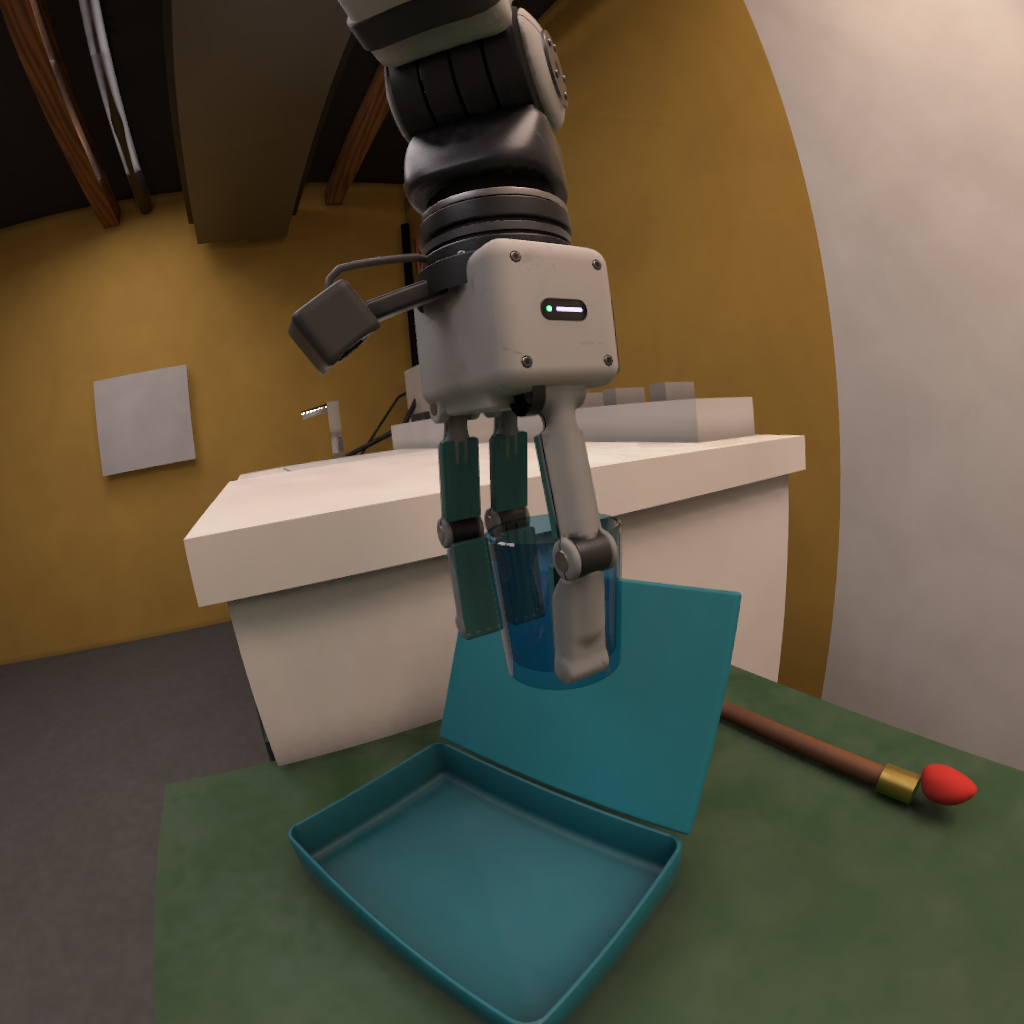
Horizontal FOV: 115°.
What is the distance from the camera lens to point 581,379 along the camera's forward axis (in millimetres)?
172

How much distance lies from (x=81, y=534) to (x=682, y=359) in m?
3.49

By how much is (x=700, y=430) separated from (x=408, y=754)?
53.5 cm

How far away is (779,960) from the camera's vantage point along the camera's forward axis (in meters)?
0.16

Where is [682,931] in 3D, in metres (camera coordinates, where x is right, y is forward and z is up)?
(0.090, 0.194, -0.222)

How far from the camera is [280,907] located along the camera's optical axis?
0.22 metres

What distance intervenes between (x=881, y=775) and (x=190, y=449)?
11.129 feet

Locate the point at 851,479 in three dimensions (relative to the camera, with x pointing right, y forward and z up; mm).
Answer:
(820, 1040, 78)

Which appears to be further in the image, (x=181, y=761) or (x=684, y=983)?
(x=181, y=761)

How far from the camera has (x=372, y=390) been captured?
334.0 cm

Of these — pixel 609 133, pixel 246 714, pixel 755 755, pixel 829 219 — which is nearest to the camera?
pixel 755 755

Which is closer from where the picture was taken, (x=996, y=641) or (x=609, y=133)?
(x=996, y=641)

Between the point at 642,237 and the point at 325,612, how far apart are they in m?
1.57

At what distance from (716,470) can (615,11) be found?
1.91 m

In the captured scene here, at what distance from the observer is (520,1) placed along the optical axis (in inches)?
55.60

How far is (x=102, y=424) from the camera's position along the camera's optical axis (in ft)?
7.89

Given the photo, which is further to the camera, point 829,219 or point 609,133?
point 609,133

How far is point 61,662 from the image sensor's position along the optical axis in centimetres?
227.4

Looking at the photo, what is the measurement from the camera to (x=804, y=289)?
1037mm

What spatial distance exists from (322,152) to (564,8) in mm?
1831

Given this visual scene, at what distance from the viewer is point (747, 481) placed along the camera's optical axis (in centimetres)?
59.2

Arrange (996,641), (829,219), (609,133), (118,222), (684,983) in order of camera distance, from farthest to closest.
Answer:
(118,222) → (609,133) → (829,219) → (996,641) → (684,983)

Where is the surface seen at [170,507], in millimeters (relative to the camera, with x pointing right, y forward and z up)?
(-2187, 2755, 29)
